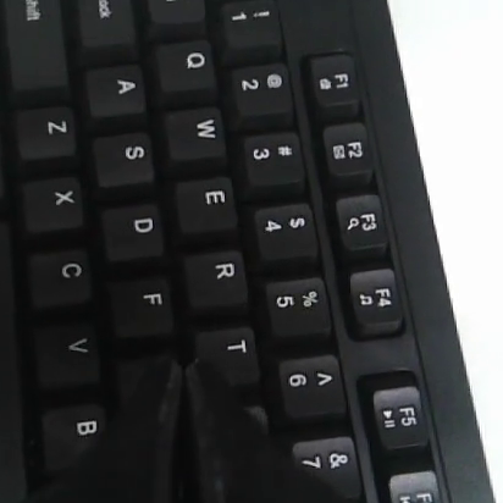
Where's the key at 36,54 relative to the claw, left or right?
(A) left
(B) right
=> (A) left
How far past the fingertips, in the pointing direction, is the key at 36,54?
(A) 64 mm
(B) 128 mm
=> (A) 64 mm
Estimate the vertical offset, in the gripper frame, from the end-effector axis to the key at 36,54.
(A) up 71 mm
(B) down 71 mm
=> (A) up 71 mm
